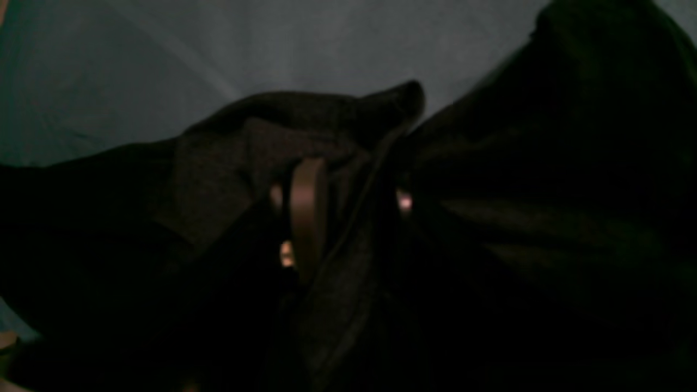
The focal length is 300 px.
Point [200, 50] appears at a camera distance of 0.180 m.
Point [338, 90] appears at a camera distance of 0.134 m.
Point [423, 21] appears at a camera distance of 0.120 m.
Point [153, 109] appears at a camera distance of 0.193 m.
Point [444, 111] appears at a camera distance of 0.104 m.
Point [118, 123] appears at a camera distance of 0.212 m.
